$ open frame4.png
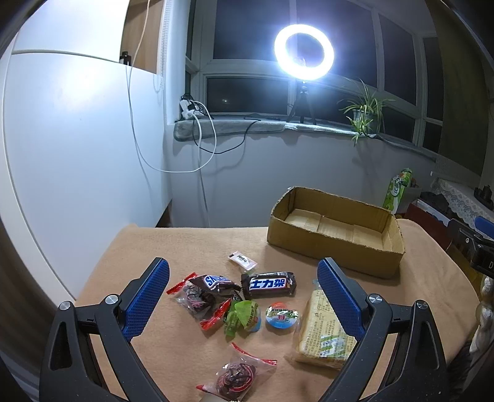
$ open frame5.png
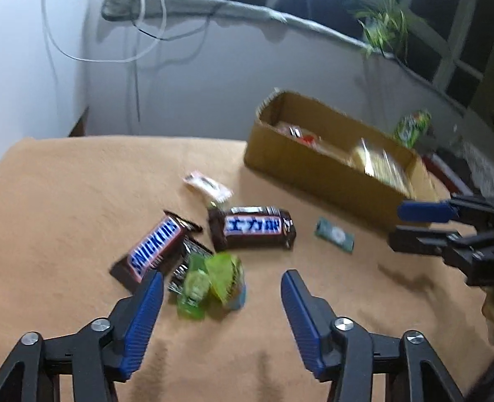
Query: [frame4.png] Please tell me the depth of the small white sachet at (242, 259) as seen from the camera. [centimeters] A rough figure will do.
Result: ~30 centimetres
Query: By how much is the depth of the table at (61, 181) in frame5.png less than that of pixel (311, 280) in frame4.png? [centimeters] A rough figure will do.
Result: 6 centimetres
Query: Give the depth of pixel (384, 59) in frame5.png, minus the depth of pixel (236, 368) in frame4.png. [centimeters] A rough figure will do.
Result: 53 centimetres
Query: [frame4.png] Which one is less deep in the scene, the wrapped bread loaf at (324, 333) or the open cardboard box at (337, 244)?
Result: the wrapped bread loaf
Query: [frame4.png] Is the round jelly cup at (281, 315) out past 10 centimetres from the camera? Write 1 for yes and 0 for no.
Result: 1
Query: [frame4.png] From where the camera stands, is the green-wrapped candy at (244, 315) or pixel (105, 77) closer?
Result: the green-wrapped candy at (244, 315)
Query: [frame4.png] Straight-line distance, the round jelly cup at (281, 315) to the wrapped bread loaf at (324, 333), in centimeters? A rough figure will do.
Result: ~6 centimetres
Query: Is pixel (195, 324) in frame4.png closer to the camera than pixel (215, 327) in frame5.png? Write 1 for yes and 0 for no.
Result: 0
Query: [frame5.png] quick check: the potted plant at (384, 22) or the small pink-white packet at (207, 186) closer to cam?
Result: the small pink-white packet
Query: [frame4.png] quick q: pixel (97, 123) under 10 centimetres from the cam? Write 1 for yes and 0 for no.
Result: 0
